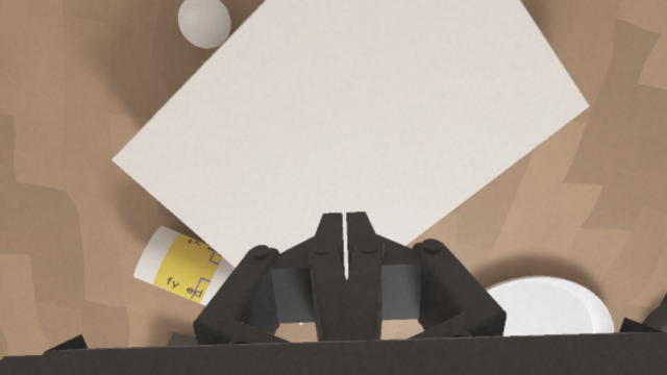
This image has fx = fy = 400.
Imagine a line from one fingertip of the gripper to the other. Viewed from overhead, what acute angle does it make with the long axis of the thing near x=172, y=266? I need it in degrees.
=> 30
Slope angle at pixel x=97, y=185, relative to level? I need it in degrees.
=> 0
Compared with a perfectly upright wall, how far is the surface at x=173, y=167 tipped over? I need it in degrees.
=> 90
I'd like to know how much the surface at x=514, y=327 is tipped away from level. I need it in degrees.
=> 0
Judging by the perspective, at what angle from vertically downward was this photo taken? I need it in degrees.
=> 21
